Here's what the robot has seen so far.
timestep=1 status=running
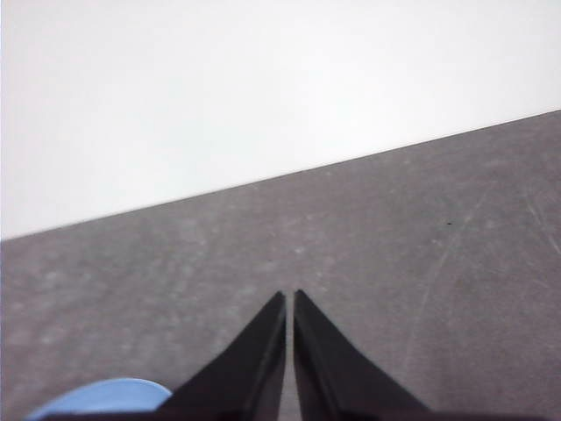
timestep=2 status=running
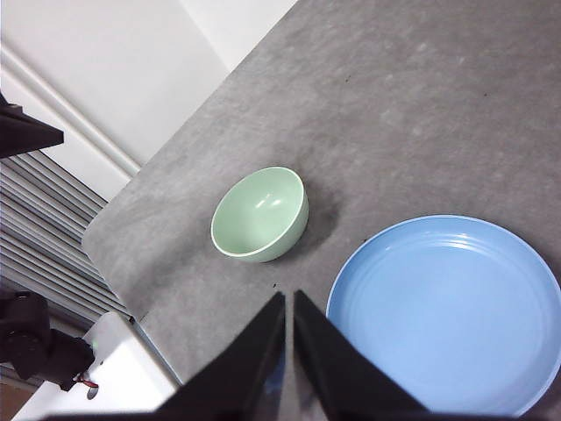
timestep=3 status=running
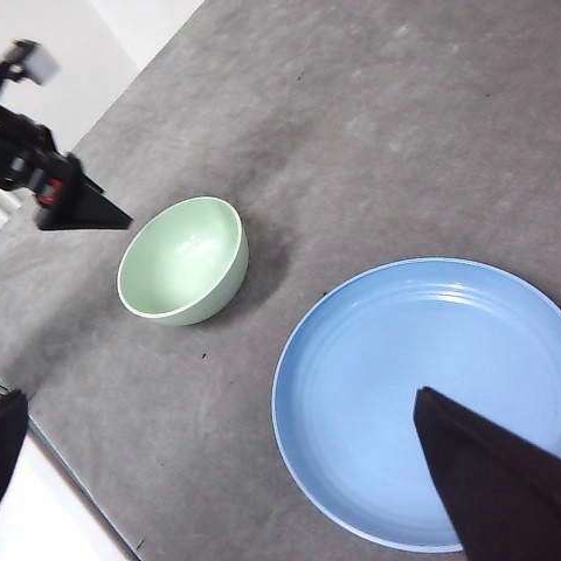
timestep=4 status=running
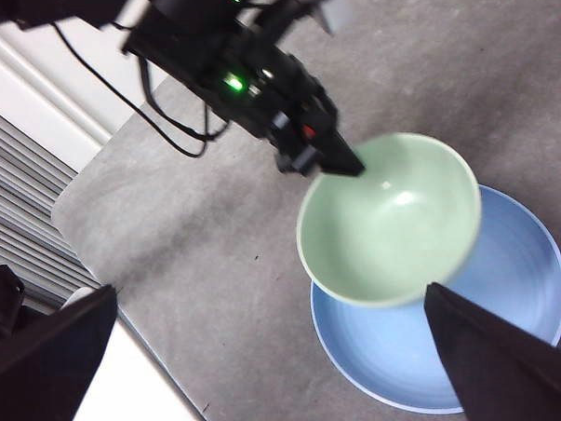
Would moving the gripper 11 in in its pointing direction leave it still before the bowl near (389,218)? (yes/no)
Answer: No
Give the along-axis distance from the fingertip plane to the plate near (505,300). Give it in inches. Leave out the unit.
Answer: 6.6
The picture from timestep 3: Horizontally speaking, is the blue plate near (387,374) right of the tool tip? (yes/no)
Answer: Yes
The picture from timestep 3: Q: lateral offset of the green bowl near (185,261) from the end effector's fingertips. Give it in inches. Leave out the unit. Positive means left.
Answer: 1.5
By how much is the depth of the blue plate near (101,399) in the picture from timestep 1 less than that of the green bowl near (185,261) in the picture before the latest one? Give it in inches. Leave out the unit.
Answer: 8.0
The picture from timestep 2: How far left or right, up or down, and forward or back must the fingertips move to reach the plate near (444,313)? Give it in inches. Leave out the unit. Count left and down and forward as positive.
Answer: [-5.5, 5.7, 7.6]
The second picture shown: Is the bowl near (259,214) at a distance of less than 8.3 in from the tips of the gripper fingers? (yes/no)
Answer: No
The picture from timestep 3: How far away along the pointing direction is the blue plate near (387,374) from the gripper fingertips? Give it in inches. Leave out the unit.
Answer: 8.6
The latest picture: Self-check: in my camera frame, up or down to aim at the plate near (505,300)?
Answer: down
